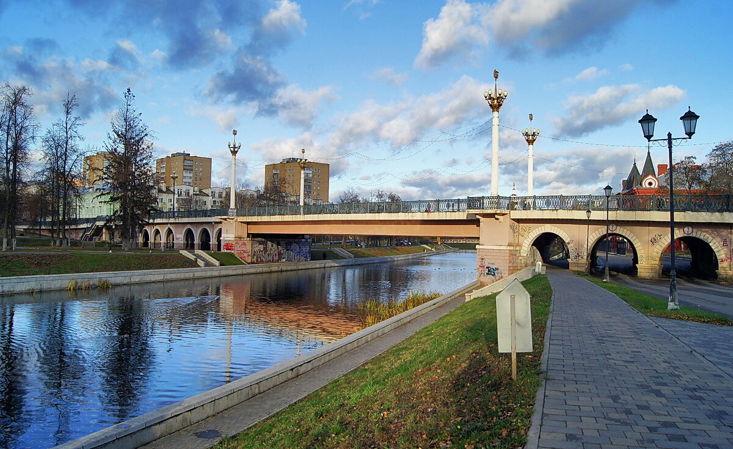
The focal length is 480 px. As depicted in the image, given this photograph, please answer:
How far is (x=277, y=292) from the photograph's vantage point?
116ft

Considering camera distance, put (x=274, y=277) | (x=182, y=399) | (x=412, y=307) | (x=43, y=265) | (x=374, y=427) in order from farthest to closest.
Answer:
(x=274, y=277), (x=43, y=265), (x=412, y=307), (x=182, y=399), (x=374, y=427)

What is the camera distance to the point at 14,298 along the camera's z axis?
90.9 feet

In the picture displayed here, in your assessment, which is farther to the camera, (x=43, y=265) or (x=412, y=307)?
(x=43, y=265)

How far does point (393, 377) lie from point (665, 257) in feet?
232

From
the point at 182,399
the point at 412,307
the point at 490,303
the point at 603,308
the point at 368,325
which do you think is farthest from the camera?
the point at 412,307

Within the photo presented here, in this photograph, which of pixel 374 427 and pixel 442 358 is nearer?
pixel 374 427

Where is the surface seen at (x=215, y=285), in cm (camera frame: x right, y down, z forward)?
(-1203, 488, 3800)

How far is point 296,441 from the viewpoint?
7047 mm

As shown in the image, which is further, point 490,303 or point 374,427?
point 490,303

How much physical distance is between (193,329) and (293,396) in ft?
40.3

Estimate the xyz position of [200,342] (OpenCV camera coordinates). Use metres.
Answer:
(-6.26, 4.44, 17.95)

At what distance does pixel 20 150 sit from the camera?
38.8 m

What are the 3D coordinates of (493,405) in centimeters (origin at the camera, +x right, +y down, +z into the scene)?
(169, 239, 633)

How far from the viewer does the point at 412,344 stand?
13.3m

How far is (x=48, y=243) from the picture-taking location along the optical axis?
55.1m

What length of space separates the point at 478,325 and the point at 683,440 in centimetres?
746

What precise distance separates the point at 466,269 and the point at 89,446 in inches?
2245

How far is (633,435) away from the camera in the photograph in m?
5.11

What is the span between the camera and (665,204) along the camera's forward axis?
27609mm

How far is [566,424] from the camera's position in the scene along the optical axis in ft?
17.6

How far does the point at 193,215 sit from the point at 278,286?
90.3ft

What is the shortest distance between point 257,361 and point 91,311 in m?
14.2
